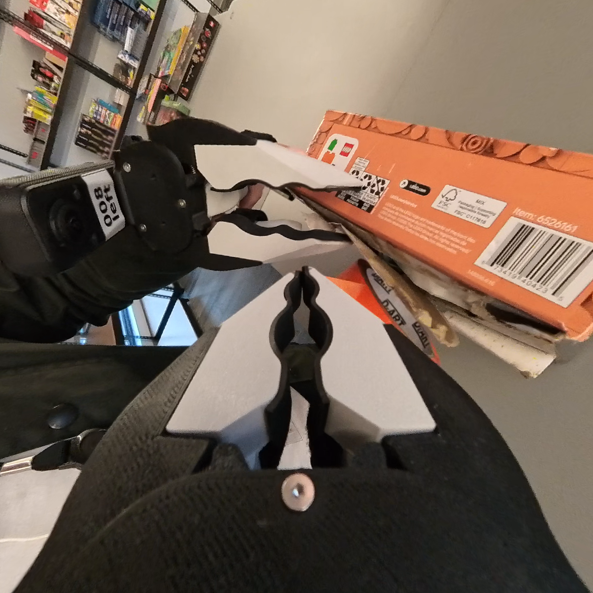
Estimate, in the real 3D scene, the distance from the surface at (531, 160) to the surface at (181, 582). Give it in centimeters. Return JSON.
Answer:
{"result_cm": 15.9}
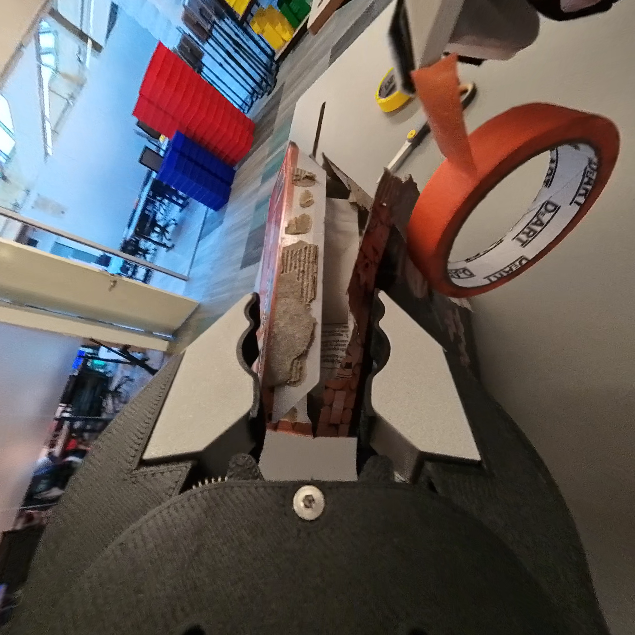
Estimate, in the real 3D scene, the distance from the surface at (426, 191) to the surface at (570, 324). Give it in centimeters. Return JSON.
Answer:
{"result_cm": 25.5}
